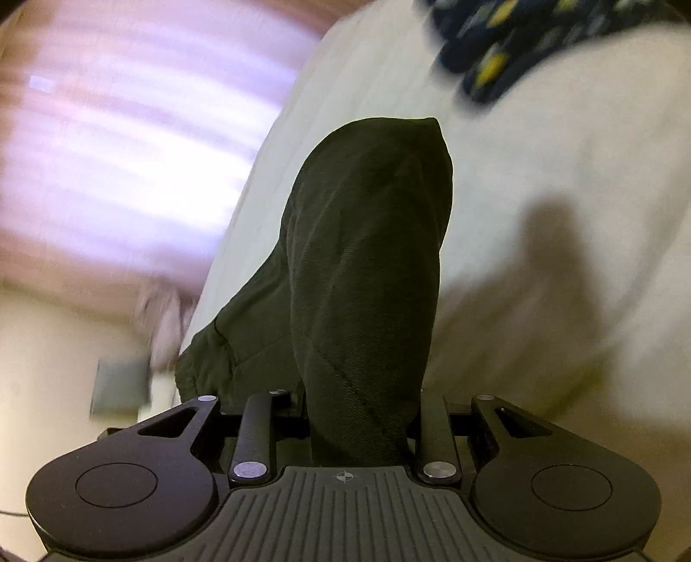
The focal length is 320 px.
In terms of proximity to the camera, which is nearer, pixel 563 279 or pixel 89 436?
pixel 563 279

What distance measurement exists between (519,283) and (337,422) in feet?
0.497

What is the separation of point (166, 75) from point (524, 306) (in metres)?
1.997

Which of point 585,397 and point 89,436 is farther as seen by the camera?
point 89,436

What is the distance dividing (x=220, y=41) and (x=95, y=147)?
3.188 feet

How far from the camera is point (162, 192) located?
5.455 feet

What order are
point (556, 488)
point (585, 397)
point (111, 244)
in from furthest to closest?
point (111, 244) → point (585, 397) → point (556, 488)

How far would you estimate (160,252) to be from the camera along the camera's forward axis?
6.161 feet

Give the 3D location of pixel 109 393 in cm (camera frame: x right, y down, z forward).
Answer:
(-134.7, 53.3, 140.1)

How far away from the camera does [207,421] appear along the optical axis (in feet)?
0.250

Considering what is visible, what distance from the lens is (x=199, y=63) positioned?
128.0 cm

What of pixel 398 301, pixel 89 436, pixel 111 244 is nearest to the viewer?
pixel 398 301

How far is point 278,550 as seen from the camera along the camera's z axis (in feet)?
0.121

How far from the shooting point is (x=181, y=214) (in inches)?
70.38

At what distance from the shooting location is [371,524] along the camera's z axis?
0.044m

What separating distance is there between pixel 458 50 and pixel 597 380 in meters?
0.297

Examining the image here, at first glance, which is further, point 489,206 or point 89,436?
point 89,436

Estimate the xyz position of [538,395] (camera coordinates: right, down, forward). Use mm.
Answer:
(109, 54, 152)

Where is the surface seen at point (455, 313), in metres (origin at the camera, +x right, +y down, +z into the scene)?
(0.078, 0.010, 0.221)

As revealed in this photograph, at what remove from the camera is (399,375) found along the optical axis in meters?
0.090

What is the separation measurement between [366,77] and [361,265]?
547 millimetres

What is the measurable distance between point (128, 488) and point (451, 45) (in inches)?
14.33

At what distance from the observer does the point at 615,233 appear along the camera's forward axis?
12.3 centimetres
